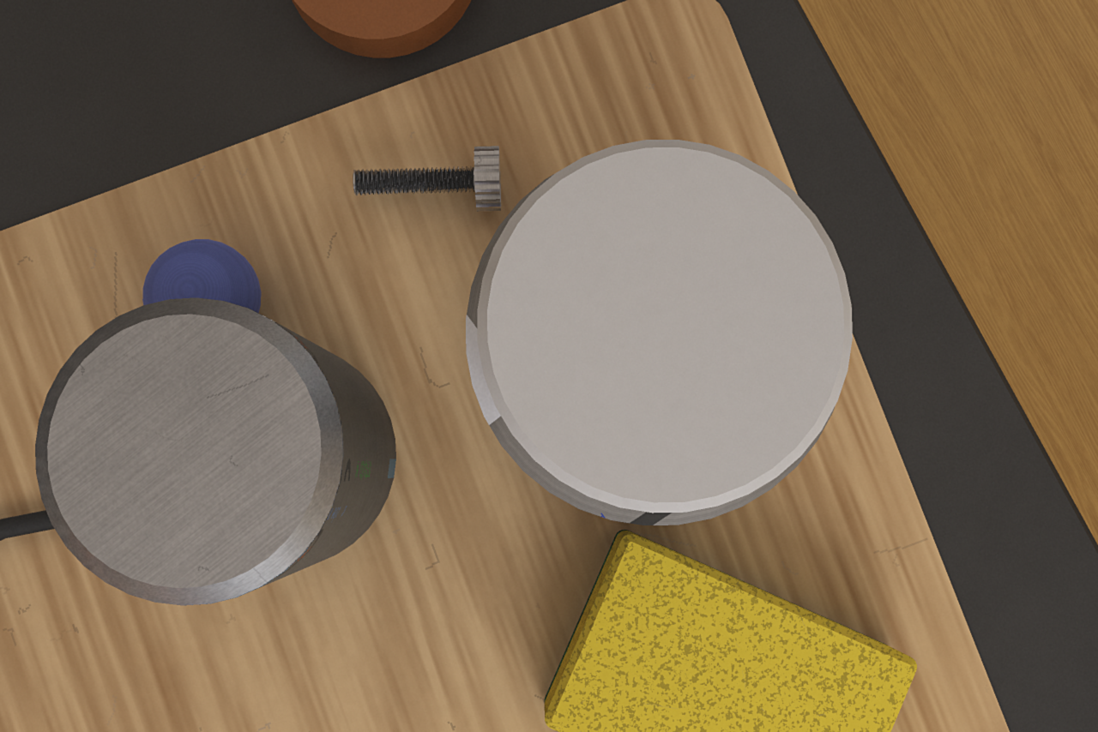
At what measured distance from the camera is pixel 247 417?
0.301m

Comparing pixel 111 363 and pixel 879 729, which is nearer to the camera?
pixel 111 363

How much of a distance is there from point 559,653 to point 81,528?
0.541 feet

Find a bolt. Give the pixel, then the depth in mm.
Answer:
(440, 180), 415 mm

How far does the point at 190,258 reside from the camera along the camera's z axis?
0.395 m

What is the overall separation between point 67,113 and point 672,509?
25.5 centimetres

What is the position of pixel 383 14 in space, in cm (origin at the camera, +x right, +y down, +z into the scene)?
(-4.8, -10.3, 41.4)

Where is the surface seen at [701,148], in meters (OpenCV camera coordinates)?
(0.030, -0.042, 0.275)

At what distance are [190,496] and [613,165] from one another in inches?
4.47

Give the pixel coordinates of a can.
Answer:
[208, 452]

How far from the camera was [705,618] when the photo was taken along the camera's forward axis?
38.7cm

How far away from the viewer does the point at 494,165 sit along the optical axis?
0.409 meters

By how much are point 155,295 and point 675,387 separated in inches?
7.24

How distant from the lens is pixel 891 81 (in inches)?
52.95

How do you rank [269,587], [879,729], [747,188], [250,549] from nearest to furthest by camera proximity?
[747,188], [250,549], [879,729], [269,587]

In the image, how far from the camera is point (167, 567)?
298 mm

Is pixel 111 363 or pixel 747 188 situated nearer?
pixel 747 188

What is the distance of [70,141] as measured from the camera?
430 mm

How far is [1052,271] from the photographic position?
1.333 meters
